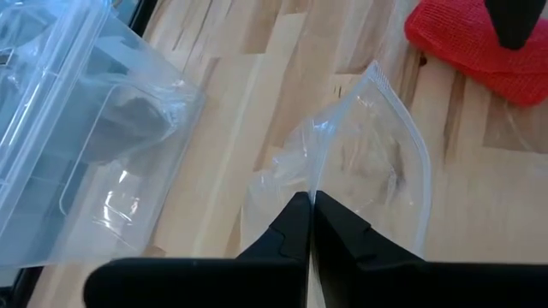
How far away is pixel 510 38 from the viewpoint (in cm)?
15.2

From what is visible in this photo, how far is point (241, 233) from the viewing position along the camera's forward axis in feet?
0.875

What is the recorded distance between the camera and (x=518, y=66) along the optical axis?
0.580 ft

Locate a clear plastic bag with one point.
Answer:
(360, 162)

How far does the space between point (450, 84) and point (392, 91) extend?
4.3 centimetres

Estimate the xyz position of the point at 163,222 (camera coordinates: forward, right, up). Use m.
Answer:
(0.317, -0.129, -0.075)

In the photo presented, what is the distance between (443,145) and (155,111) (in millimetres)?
279

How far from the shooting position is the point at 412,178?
214mm

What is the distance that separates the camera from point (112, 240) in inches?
13.70

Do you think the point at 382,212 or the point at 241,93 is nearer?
the point at 382,212

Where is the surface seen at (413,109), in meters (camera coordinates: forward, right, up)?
(0.227, 0.113, 0.038)

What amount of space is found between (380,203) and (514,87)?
11.7 cm

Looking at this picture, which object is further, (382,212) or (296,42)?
(296,42)

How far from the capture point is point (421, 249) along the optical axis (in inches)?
7.71

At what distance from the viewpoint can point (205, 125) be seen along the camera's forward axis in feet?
1.091

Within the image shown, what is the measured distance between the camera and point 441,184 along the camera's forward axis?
202mm

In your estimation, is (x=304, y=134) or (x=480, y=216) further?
(x=304, y=134)

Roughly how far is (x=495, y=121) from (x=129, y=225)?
0.385 m
